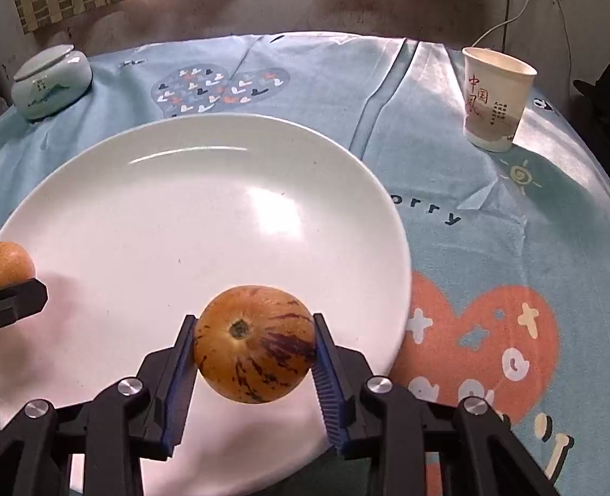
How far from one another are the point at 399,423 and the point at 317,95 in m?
0.314

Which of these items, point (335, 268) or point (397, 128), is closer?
point (335, 268)

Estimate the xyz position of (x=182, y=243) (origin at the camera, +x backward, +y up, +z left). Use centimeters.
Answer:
(-19.0, 0.3, 7.4)

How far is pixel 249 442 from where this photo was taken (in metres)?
0.115

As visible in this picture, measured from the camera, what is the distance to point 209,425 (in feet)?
0.408

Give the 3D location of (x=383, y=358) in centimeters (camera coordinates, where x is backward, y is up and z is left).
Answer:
(-12.0, -4.2, -3.1)

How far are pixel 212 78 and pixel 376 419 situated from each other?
0.398 metres

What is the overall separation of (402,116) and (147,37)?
1.009 meters

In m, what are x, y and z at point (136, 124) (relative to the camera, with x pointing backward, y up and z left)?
(-0.297, 0.131, 0.174)

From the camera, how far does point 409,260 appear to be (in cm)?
14.9

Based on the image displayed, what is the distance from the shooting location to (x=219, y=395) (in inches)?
5.29

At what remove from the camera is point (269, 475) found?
91 millimetres

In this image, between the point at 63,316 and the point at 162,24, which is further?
the point at 162,24

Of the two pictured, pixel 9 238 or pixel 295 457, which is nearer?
pixel 295 457

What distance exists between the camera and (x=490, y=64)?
20.5 cm

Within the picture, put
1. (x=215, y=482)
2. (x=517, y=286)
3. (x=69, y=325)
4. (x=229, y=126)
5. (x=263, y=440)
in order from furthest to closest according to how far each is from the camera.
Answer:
(x=229, y=126)
(x=517, y=286)
(x=69, y=325)
(x=263, y=440)
(x=215, y=482)

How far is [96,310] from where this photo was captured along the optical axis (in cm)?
15.8

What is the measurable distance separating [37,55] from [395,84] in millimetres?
520

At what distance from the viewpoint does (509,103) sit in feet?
0.726

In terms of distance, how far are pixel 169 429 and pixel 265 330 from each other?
0.042 meters

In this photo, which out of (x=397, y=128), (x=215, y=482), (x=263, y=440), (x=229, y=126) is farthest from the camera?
(x=397, y=128)

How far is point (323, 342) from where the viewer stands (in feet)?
0.329

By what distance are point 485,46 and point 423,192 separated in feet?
2.906
